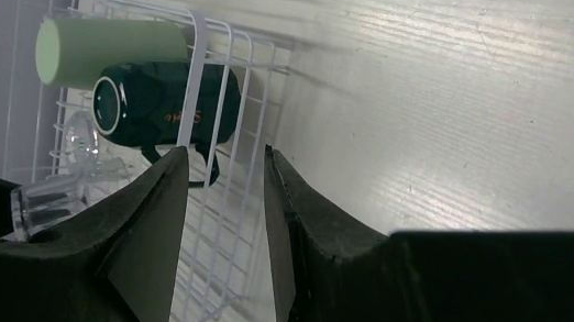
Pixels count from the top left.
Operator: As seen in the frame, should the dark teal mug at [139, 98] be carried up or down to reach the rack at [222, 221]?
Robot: down
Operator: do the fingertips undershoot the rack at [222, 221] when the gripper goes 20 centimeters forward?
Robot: no
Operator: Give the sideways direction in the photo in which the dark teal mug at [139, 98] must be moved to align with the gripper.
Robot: right
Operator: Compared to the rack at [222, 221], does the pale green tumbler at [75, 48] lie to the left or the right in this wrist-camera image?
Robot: left
